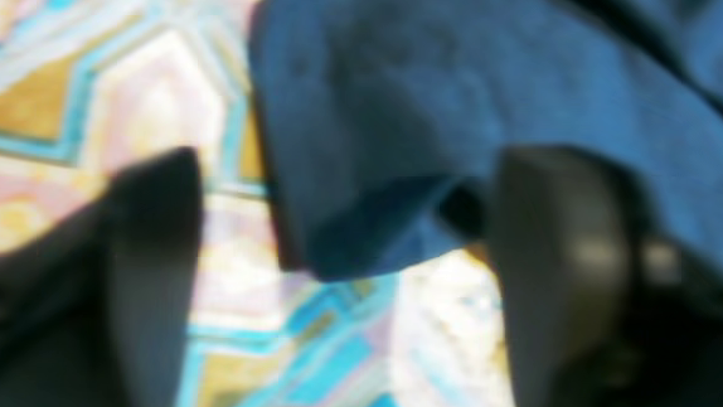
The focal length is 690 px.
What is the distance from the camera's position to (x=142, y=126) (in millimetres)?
145

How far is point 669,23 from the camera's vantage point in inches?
6.82

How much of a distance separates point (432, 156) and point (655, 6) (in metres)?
0.073

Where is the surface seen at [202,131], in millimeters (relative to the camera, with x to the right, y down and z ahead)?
(-34, -15, 148)

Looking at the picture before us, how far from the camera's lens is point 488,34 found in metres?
0.171

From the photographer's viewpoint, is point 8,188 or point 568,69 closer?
point 8,188

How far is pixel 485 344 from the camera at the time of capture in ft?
0.547

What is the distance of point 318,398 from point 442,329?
34mm

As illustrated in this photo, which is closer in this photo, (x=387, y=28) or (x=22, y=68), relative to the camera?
(x=22, y=68)

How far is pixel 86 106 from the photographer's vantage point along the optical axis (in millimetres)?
141

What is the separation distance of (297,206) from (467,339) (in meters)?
0.053

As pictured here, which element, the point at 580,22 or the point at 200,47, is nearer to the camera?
the point at 200,47

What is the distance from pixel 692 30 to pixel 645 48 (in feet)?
0.040

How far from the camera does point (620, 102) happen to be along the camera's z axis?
0.171 m

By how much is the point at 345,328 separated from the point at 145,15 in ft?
0.263

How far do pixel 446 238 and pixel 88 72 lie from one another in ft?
0.281

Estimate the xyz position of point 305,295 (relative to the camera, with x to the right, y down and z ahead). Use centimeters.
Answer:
(-1.2, 2.1, 15.3)

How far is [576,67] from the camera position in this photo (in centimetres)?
17.3

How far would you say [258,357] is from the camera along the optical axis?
5.84 inches

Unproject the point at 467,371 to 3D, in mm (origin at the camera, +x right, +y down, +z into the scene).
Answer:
(26, 41, 164)

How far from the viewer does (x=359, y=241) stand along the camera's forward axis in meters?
0.152
